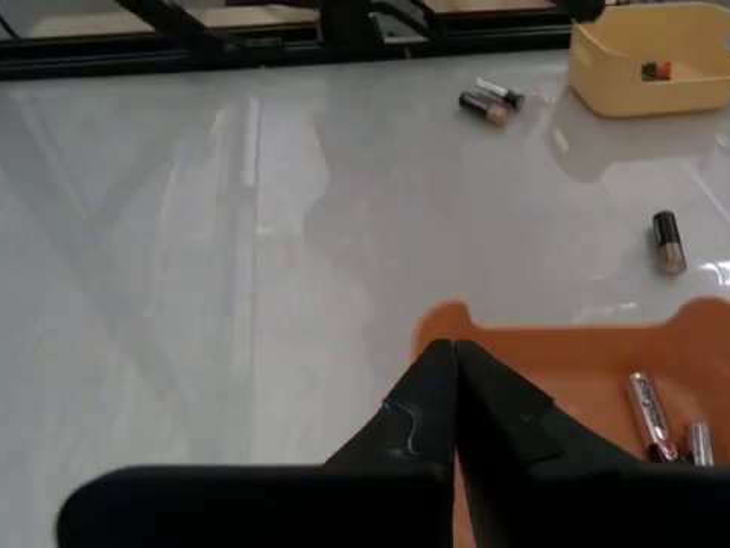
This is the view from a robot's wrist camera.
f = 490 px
Tell me the distance from the viewpoint to the yellow tray at (666,57).
(A) 95.8 cm
(B) 46.9 cm
(C) 399.7 cm
(D) 195.7 cm
(B)
Depth-wise, which is further back, the point at (612,366) or the point at (145,206)?
(A) the point at (145,206)
(B) the point at (612,366)
(A)
Measure the straight-line distance from the point at (612,366) to the point at (564,242).
(A) 11.1 cm
(B) 17.6 cm
(A)
Tell me how far into the scene the point at (564,242) sits, measured from the camera.
(A) 32.7 cm
(B) 15.7 cm
(A)
